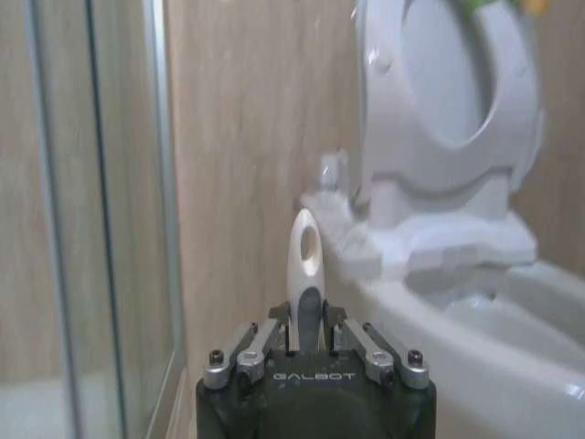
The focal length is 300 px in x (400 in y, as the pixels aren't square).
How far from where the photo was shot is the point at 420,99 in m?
0.634

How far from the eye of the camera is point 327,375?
0.129 metres

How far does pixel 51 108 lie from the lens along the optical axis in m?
0.391

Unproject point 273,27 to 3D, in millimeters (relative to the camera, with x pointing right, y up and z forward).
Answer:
(-55, 417, 840)

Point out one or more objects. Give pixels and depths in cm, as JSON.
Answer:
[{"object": "toilet brush", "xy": [303, 265], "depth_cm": 19.6}]

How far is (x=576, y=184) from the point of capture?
791 mm

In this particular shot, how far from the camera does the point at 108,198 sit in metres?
0.456

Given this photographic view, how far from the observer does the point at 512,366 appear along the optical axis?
0.311 metres

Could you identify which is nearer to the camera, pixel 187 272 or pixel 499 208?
pixel 499 208

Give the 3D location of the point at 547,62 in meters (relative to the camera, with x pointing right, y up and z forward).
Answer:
(0.741, 0.350, 0.850)

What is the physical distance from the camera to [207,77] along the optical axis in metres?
0.821

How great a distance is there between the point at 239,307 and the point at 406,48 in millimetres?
653

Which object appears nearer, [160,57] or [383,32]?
[383,32]

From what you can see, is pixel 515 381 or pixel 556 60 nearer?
pixel 515 381

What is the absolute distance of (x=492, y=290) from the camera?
60.1cm

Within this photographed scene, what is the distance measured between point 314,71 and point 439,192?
1.513 feet

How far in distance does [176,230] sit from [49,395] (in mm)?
443

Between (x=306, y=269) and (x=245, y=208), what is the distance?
0.681 m
